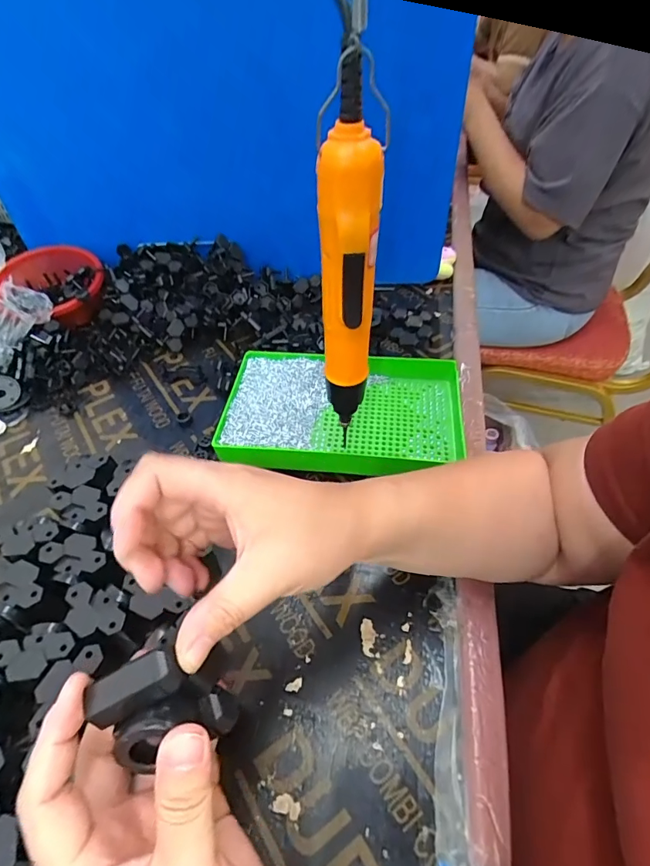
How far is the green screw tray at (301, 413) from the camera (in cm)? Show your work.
Edge pixels: (222, 412), (463, 421)
True span across the view ≈ 26.0 cm
Apparent span = sqrt((463 - 222)^2 + (421 - 412)^2) = 241 px
Focal length ≈ 450 px
Depth = focal length * true span / apparent span = 450 * 26.0 / 241 = 48.5 cm
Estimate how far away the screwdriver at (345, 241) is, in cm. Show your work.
Edge pixels: (345, 51), (345, 436)
True span across the view ≈ 24.4 cm
Apparent span = 436 - 51 = 385 px
Depth = focal length * true span / apparent span = 450 * 24.4 / 385 = 28.5 cm
